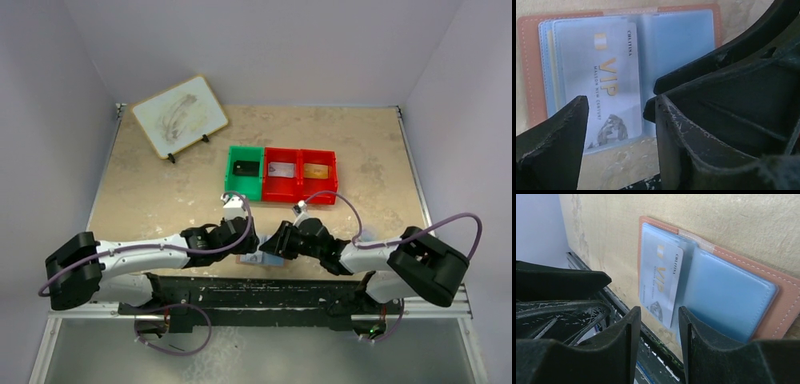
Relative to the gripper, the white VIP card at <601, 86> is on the left.
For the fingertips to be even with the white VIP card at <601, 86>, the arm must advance 0.033 meters.
